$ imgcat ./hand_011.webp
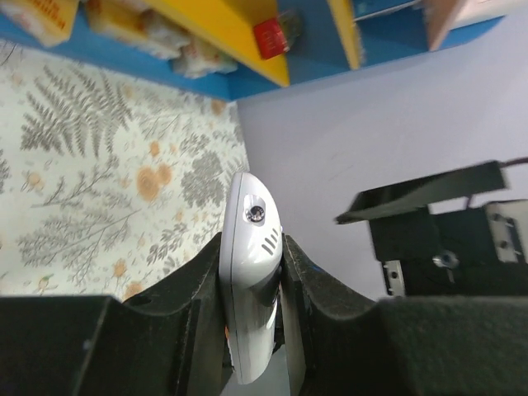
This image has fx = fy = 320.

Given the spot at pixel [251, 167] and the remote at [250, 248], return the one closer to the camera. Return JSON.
{"value": "remote at [250, 248]"}

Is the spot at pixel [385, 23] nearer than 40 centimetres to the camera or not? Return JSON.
{"value": false}

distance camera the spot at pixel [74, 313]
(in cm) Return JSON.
{"value_cm": 3.3}

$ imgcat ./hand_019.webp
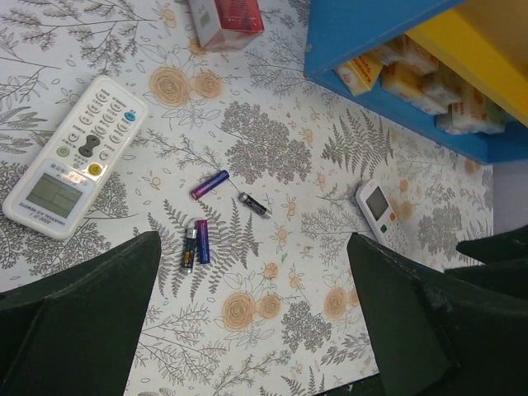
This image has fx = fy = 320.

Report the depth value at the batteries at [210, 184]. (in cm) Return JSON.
{"value_cm": 31.9}

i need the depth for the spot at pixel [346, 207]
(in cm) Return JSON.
{"value_cm": 44.0}

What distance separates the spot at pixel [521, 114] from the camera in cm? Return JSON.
{"value_cm": 43.6}

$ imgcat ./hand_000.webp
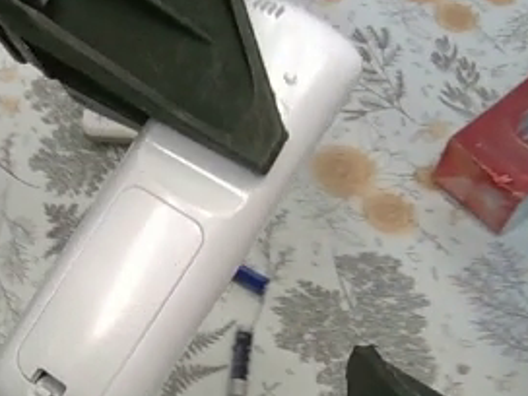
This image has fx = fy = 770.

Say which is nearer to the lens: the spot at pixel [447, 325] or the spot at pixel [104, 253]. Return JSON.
{"value": "spot at pixel [104, 253]"}

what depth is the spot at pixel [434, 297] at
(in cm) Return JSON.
{"value_cm": 45.4}

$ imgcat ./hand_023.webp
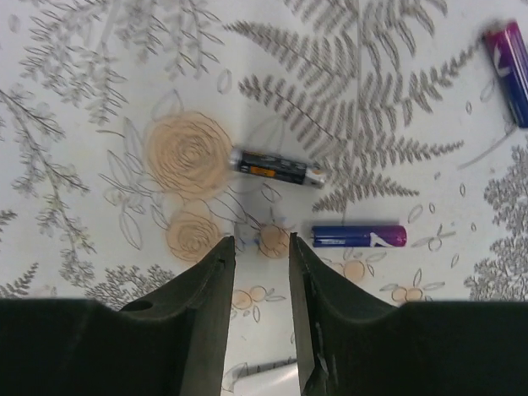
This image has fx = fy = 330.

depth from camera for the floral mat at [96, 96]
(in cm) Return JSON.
{"value_cm": 13.8}

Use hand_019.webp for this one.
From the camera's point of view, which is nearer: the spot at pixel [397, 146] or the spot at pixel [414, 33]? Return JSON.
{"value": "spot at pixel [414, 33]"}

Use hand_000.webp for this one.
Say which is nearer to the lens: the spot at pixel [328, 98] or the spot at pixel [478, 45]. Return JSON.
{"value": "spot at pixel [328, 98]"}

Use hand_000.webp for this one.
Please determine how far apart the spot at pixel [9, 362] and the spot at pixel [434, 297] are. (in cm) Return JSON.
{"value_cm": 30.3}

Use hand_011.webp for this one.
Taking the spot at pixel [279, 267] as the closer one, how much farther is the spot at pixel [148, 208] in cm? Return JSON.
{"value_cm": 30.4}

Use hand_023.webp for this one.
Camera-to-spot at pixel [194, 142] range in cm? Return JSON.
{"value_cm": 14.5}

